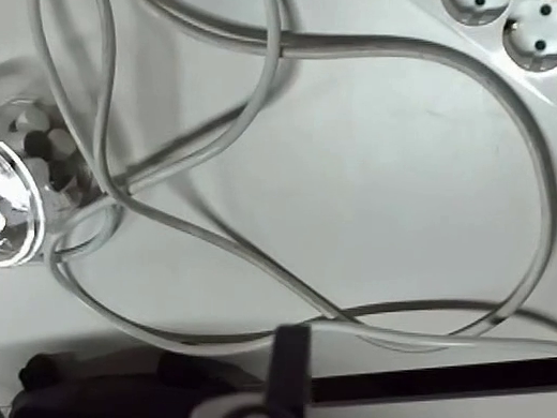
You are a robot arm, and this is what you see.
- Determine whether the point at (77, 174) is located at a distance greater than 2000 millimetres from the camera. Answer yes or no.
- No
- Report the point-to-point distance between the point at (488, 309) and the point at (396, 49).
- 195 millimetres
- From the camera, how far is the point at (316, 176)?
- 557 millimetres
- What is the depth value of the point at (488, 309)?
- 547 millimetres
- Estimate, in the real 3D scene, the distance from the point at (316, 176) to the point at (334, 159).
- 20 millimetres
